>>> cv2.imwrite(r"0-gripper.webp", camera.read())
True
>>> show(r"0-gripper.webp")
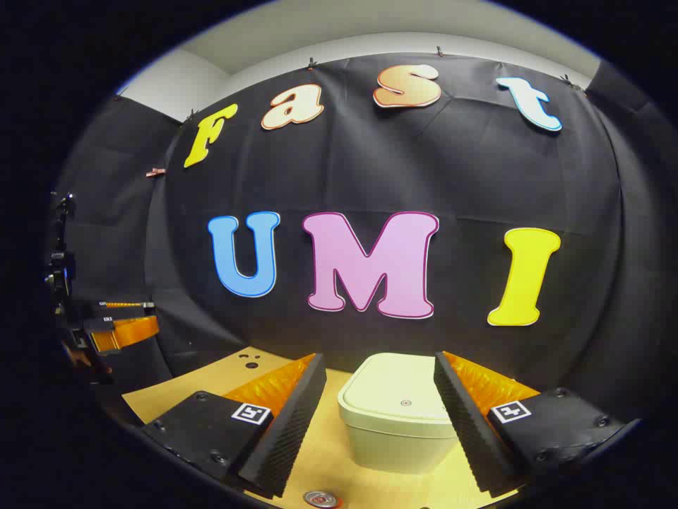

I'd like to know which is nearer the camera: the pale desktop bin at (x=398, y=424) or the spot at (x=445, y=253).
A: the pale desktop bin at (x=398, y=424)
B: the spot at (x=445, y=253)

A

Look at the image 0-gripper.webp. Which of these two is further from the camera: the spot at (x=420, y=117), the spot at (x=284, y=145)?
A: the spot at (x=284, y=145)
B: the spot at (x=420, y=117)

A

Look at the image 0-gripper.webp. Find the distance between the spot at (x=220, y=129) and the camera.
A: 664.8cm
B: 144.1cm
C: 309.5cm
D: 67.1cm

D

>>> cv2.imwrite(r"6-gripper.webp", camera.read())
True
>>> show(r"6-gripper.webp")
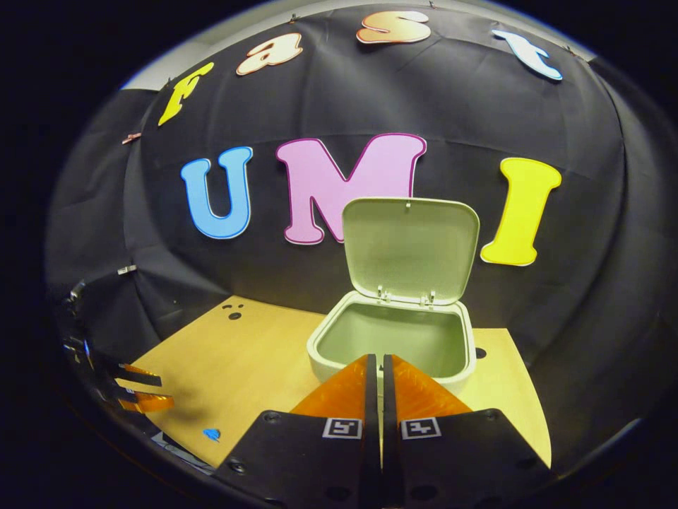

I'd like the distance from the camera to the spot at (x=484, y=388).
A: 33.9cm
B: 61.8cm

A

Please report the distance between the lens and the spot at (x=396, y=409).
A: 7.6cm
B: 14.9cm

A

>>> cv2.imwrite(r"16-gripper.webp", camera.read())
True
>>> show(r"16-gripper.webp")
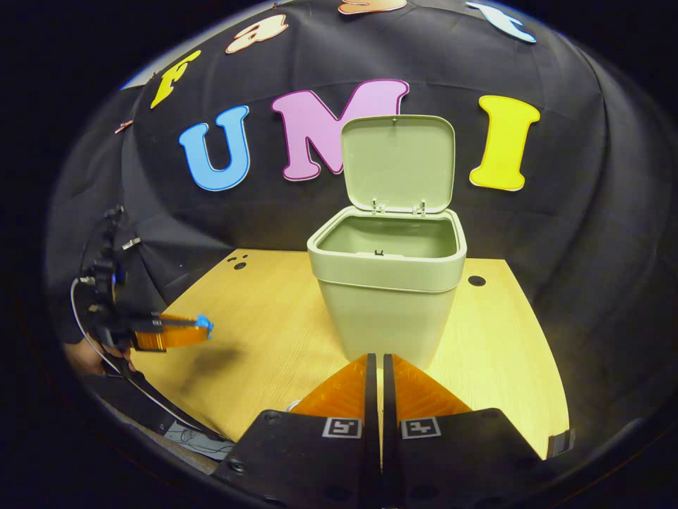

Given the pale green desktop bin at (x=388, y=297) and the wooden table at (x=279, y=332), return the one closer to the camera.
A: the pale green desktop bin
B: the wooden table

A

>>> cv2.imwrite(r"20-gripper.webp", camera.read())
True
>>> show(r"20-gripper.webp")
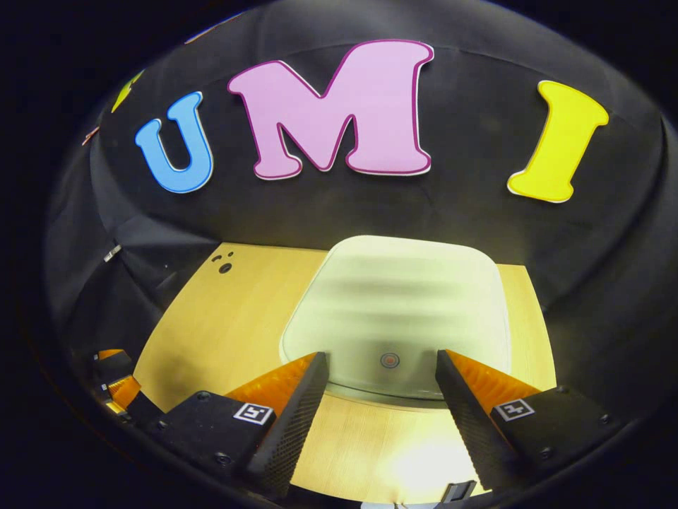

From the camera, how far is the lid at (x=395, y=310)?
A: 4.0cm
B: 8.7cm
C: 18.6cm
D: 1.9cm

C

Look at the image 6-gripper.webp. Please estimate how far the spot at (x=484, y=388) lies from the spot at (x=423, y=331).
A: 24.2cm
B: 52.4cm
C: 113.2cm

A

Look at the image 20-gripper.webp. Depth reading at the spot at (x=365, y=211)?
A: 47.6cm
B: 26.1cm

A

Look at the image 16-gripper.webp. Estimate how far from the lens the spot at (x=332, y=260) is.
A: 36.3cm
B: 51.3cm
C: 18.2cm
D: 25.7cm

D

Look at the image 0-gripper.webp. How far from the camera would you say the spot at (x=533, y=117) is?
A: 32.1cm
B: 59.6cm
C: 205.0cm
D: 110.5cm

A

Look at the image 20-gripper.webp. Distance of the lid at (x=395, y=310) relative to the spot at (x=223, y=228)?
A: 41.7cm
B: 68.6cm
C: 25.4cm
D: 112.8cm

B

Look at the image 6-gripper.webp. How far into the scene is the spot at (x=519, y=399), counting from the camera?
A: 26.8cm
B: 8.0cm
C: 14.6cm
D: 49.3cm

A

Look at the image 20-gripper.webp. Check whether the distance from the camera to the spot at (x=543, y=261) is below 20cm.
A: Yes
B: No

B

